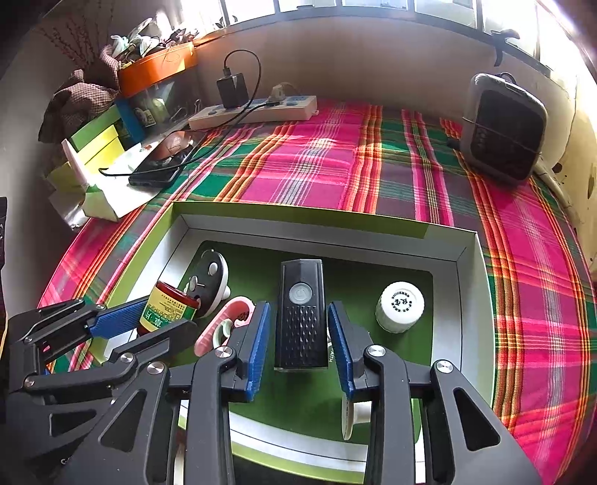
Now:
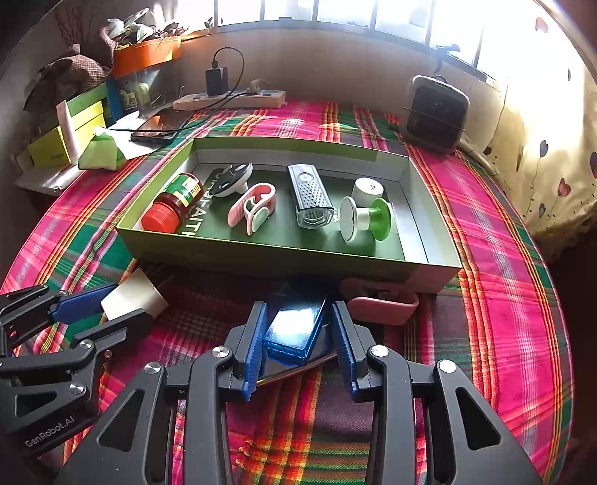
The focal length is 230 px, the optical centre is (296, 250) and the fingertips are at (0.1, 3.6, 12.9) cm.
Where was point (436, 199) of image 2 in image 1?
[501, 285]
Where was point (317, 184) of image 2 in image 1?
[315, 309]
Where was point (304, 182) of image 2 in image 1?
[294, 309]
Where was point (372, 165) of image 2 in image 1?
[419, 242]
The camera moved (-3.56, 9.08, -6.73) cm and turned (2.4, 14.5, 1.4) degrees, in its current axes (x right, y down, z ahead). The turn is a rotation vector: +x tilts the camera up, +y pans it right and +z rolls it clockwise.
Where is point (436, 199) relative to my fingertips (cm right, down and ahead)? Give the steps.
In image 1: (501, 285)
Lens distortion: too large to triangulate
Estimated depth ~ 22.9 cm
Right of the camera ~ 16.3 cm
Down from the camera ~ -6.0 cm
From the fingertips = (right, down, depth) - fingertips = (16.3, -6.0, 22.9) - (0.1, 3.6, 12.9) = (16.2, -9.6, 10.0) cm
Between the fingers? no
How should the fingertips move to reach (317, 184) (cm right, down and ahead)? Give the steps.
In image 1: (315, 309)
Lens distortion: small
Corrected for the turn = (315, 309) rotated by (-2.4, -14.5, -1.4) degrees = (258, 320)
Disparity in y = 320 - 184 = 136 px
Pixels from centre = 320 - 250 = 70 px
Depth = (focal length * move down - pixels from centre * move ahead) / disparity = (230 * 9.08 - 70 * (-6.73)) / 136 = (2088.4 - (-471.1)) / 136 = 2559.5 / 136 = 18.8 cm
Right of the camera = (x - centre x) * depth / focal length = (317 - 296) * 18.8 / 230 = 1.7 cm
Down from the camera = (y - centre y) * depth / focal length = (184 - 250) * 18.8 / 230 = -5.4 cm
From the fingertips = (right, down, depth) - fingertips = (1.7, -5.4, 18.8) - (0.1, 3.6, 12.9) = (1.6, -9.0, 5.9) cm
Between the fingers? no
